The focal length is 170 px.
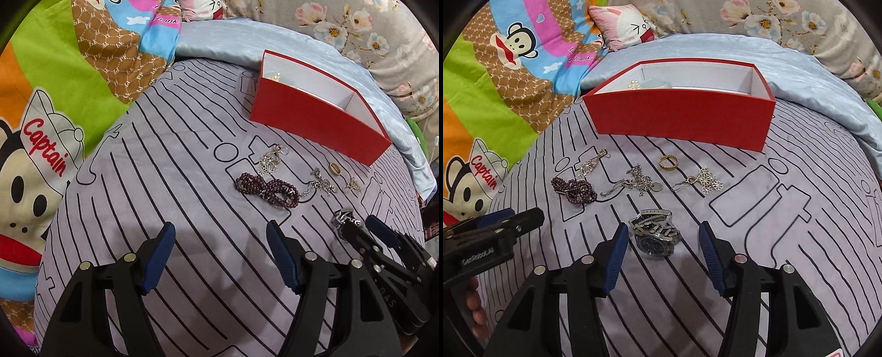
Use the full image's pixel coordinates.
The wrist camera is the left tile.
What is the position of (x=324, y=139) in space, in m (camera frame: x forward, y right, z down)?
(0.201, 0.148, -0.055)

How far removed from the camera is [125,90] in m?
0.280

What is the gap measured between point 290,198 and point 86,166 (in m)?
0.224

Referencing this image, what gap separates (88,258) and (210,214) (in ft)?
0.404

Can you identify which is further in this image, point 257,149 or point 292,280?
point 257,149

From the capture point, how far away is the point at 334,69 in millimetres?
397

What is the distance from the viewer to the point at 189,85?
251mm

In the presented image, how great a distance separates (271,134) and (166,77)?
0.214 meters

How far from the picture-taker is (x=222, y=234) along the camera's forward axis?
13.6cm

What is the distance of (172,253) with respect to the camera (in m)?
0.123

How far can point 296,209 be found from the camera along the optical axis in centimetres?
15.5

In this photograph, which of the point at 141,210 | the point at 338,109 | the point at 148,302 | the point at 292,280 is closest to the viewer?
the point at 292,280

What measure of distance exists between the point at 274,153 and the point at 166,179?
0.400ft

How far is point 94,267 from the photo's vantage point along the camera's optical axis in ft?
0.197

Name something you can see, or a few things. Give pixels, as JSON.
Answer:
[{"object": "bright cartoon monkey blanket", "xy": [54, 95]}, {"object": "bead bracelet", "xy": [267, 190]}]

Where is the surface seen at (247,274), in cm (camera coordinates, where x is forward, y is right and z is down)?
(12.1, 2.3, 7.8)

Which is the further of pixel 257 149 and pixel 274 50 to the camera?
pixel 274 50

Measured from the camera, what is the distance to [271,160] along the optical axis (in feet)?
0.592
